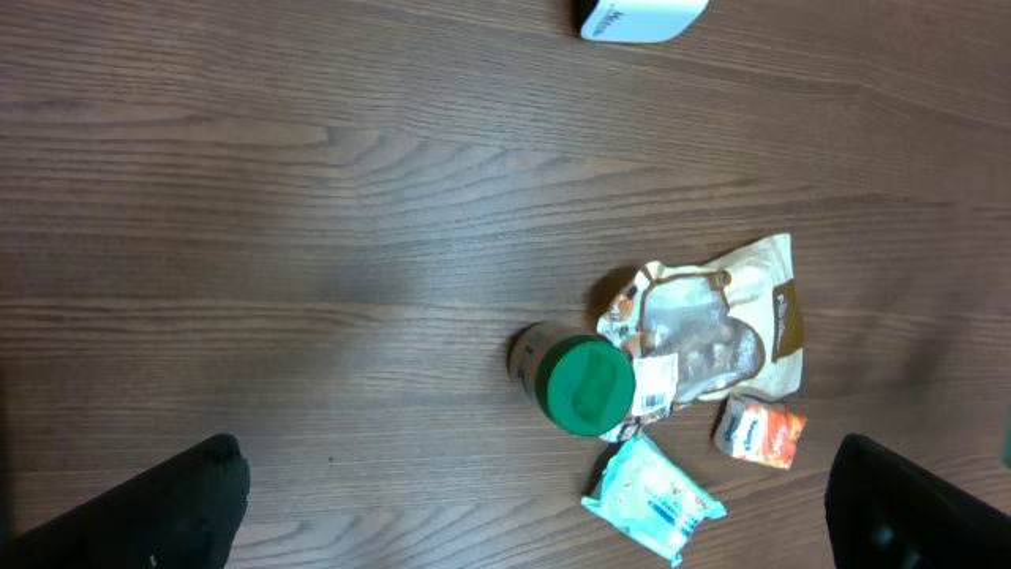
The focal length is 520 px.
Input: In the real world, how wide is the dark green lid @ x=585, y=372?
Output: Roughly 0.066 m.
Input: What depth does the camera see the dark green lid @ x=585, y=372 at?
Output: The camera is 0.338 m from the dark green lid @ x=585, y=372.
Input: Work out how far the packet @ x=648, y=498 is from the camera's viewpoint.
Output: Roughly 0.435 m.
